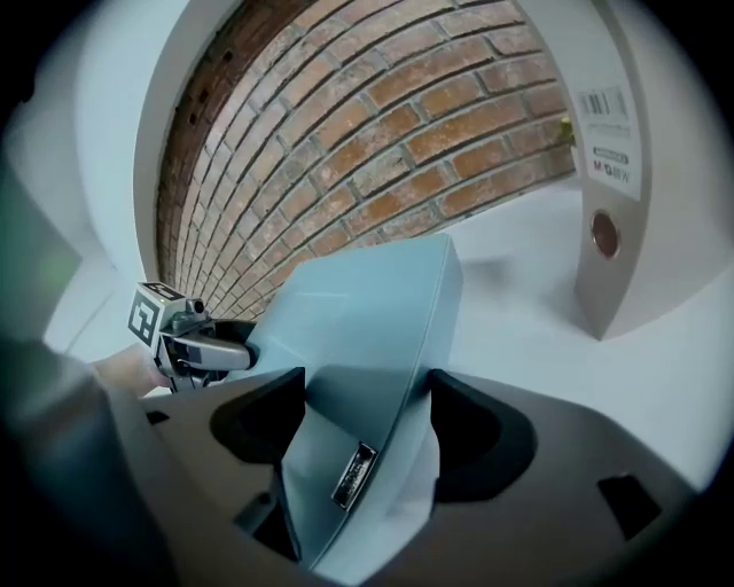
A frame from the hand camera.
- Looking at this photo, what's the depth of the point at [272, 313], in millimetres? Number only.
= 153
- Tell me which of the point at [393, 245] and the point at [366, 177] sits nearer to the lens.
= point at [393, 245]
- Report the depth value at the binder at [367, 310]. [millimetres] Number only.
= 104
